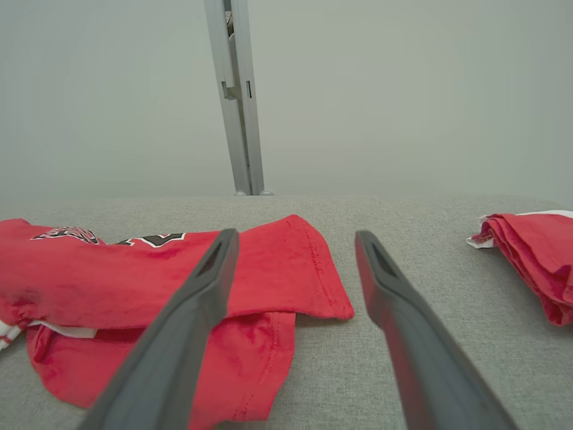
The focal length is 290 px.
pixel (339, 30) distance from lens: 58.1 cm
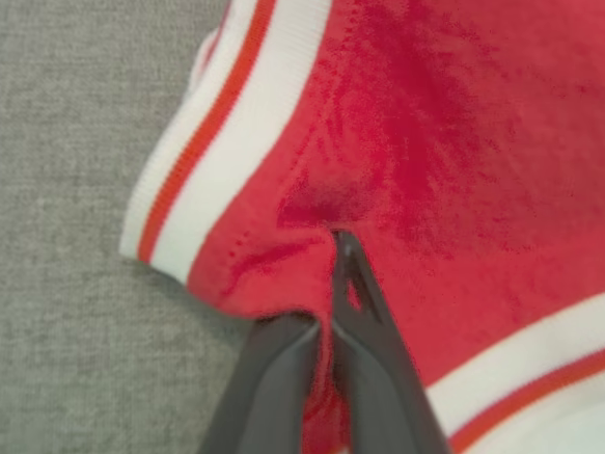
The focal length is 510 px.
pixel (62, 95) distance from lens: 11.9 cm
